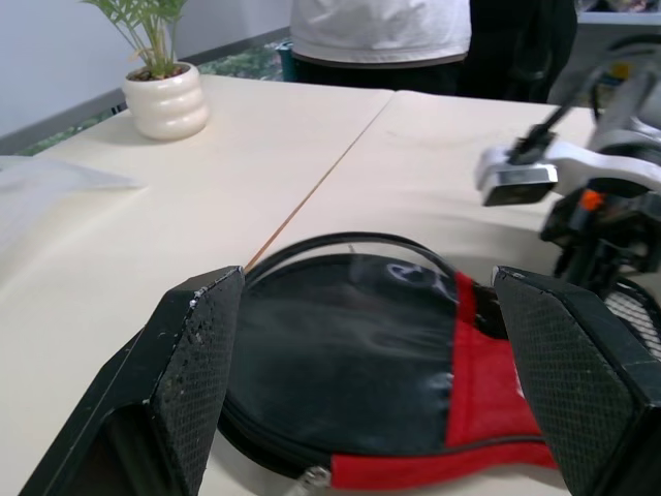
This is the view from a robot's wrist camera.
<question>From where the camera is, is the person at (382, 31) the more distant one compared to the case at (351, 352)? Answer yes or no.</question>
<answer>Yes.</answer>
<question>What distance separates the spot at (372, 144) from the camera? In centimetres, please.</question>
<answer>~49.0 centimetres.</answer>
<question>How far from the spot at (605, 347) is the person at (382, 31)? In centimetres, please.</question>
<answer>~86.9 centimetres.</answer>
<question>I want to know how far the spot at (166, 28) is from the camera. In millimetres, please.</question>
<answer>~512 millimetres.</answer>
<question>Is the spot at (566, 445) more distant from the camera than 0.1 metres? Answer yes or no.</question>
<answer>No.</answer>
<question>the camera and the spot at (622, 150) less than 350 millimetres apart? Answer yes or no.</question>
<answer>Yes.</answer>
